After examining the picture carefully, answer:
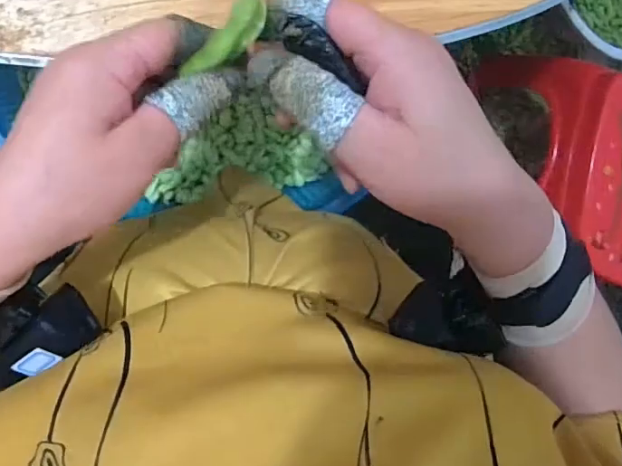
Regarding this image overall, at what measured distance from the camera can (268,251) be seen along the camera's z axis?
0.313m

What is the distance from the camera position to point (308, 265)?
317 millimetres

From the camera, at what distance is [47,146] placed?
7.17 inches

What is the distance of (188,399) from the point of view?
198mm

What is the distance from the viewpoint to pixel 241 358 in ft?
0.732

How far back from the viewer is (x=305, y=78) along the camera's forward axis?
214 mm

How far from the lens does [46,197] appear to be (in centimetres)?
18.3

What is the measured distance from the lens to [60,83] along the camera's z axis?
7.34 inches
